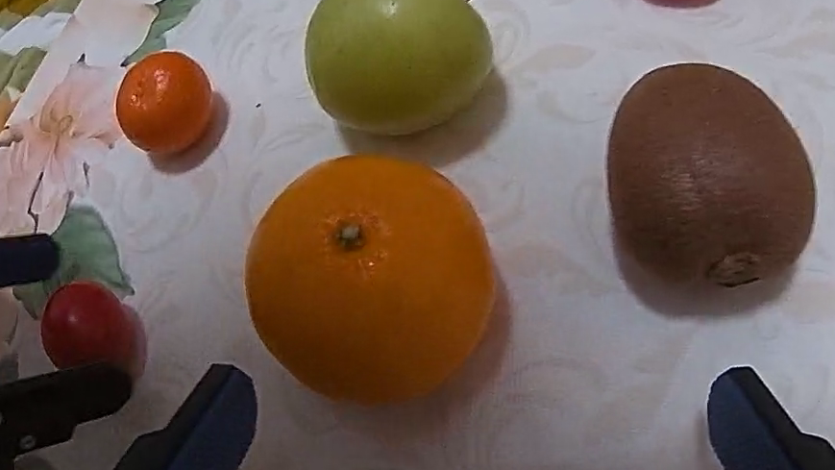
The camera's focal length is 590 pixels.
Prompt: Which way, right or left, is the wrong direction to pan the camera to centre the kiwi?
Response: left

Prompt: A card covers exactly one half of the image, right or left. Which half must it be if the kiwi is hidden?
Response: right

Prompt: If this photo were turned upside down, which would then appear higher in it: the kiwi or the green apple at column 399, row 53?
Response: the kiwi

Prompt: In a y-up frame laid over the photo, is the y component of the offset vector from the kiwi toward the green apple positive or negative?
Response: positive

